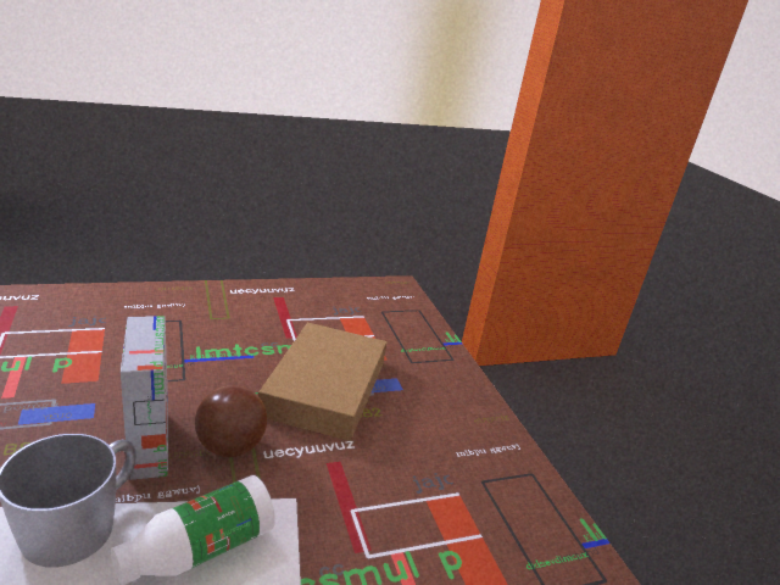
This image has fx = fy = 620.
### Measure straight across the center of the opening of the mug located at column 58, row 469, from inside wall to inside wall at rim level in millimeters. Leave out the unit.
83

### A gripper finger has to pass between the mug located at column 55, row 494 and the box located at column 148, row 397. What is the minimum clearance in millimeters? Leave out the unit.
5

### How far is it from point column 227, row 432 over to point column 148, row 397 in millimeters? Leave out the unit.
86

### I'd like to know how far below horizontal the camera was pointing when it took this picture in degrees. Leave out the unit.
28

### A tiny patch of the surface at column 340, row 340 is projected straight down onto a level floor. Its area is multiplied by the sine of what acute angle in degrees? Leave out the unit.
90

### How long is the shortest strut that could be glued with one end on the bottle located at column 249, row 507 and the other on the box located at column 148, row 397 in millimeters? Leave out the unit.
71

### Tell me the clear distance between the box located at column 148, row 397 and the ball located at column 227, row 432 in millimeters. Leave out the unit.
27

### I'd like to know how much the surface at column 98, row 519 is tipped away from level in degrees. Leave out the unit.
85

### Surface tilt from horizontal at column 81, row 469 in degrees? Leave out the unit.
84

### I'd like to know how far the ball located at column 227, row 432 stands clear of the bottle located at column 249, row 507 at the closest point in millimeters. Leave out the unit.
45

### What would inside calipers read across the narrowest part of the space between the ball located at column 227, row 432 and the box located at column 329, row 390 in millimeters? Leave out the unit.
20

